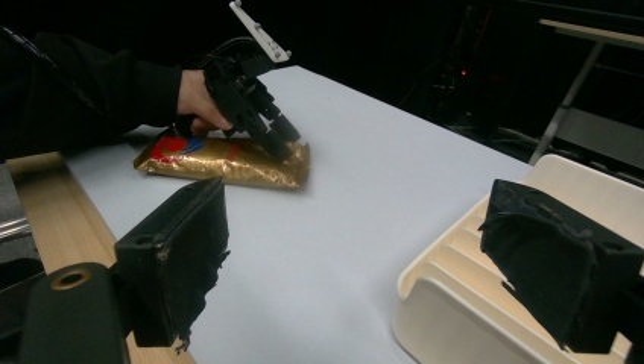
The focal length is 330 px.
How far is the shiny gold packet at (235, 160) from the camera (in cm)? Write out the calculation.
True size ≈ 19.7 cm
Opposite edges: (143, 150), (309, 168)
Apparent size = √((309 − 143)² + (168 − 150)²) = 167 px
Depth = focal length × true size / apparent size = 330 × 19.7 / 167 = 38.9 cm
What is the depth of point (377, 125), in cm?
55.0
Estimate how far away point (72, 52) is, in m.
0.339
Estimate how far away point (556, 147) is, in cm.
190.9
